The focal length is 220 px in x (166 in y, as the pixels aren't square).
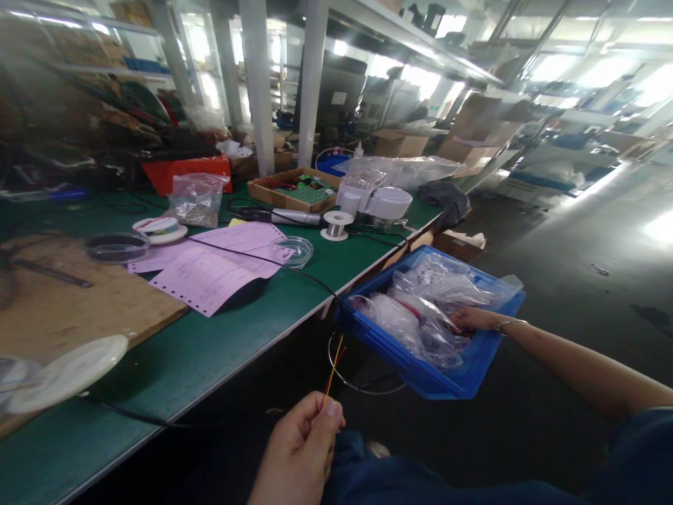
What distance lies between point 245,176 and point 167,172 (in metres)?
0.190

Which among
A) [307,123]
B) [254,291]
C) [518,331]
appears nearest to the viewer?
[254,291]

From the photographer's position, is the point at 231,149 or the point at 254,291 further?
the point at 231,149

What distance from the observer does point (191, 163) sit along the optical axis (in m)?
0.458

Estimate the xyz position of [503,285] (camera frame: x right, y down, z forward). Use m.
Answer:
(0.443, 0.115, 0.594)

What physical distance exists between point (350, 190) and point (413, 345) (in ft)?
1.331

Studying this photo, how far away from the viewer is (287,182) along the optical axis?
1.950ft

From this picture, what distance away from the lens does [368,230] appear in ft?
1.585

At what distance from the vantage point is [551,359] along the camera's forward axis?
13.01 inches

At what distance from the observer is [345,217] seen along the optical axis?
1.394 feet

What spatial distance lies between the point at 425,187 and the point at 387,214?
31.5 centimetres

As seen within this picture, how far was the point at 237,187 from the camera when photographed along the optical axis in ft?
1.936

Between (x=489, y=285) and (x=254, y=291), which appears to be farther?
(x=489, y=285)

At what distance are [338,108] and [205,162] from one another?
82.8cm

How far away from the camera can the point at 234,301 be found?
303 mm

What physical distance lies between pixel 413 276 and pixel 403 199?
295mm

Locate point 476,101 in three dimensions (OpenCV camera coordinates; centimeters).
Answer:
(66.0, -94.3, 103.9)

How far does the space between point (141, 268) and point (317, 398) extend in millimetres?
327

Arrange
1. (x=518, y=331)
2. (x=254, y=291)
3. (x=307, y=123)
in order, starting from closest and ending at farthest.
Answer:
(x=254, y=291) < (x=518, y=331) < (x=307, y=123)

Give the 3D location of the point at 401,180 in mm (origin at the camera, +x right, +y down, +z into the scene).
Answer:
(201, -297, 682)

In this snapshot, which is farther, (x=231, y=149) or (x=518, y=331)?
(x=231, y=149)

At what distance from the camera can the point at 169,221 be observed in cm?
36.4

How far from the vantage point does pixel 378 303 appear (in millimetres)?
492
